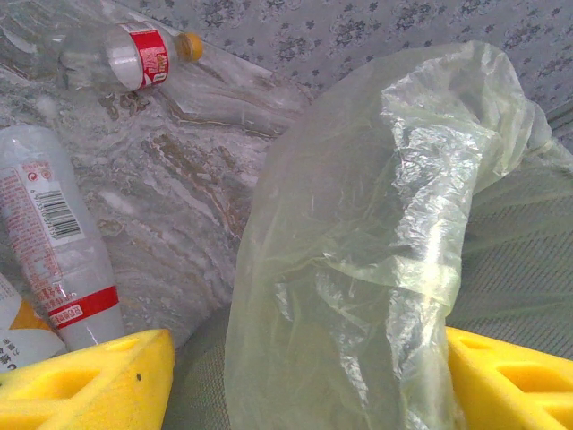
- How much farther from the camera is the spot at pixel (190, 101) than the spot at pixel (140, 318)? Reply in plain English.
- 11.8 cm more distance.
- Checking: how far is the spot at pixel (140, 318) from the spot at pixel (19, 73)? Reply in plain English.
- About 25.2 cm, straight-line.
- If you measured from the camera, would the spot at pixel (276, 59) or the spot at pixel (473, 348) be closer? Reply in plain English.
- Pretty sure it's the spot at pixel (473, 348).
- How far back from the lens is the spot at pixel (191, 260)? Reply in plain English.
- 34.5 cm.
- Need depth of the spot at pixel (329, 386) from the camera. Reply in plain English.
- I'd estimate 6.9 cm.
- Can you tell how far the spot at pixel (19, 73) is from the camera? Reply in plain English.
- 32.1 cm from the camera.
